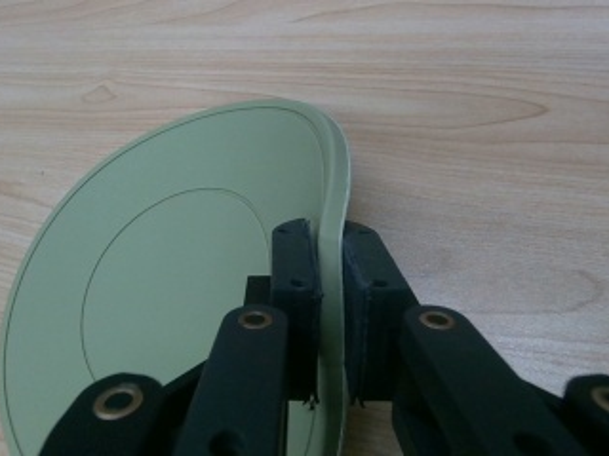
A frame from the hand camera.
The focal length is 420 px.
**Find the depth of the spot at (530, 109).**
about 6.0 inches

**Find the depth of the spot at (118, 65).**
about 8.3 inches

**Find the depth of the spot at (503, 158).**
about 5.8 inches

